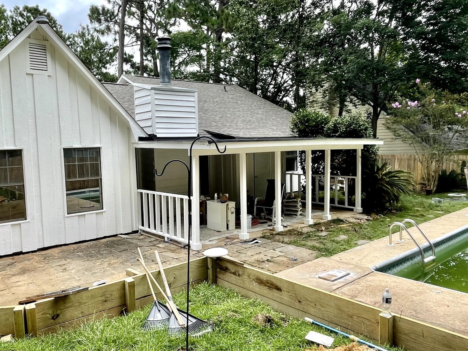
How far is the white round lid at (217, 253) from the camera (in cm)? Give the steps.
Opposite edges: (203, 254), (227, 249)
True span ≈ 34.1 cm
Span in pixels = √((227 - 203)² + (254 - 249)²) = 25 px
Focal length ≈ 350 px
Distance from the camera = focal length × true span / span in pixels = 350 × 34.1 / 25 = 477.4 cm
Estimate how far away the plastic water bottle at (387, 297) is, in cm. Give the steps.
Opposite edges: (388, 287), (386, 305)
True span ≈ 20.0 cm
Span in pixels = √((388 - 386)² + (305 - 287)²) = 18 px
Distance from the camera = focal length × true span / span in pixels = 350 × 20.0 / 18 = 388.9 cm
